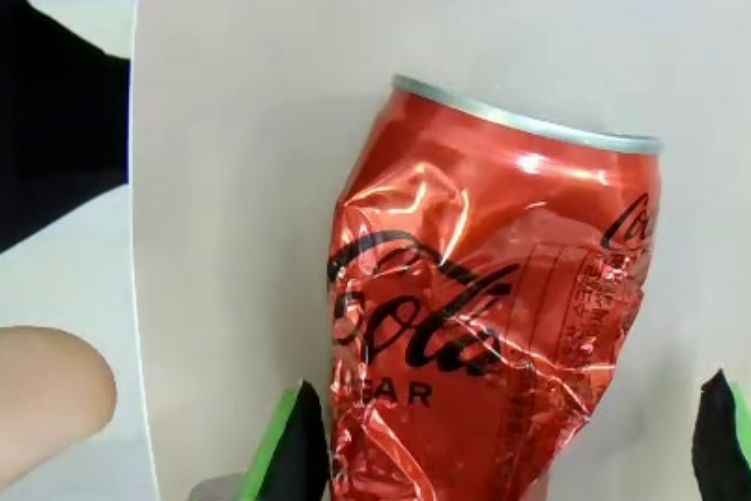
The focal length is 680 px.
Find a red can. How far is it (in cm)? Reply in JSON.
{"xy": [486, 326], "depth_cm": 10.5}
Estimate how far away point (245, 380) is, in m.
0.15
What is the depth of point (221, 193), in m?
0.14
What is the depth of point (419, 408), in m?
0.11
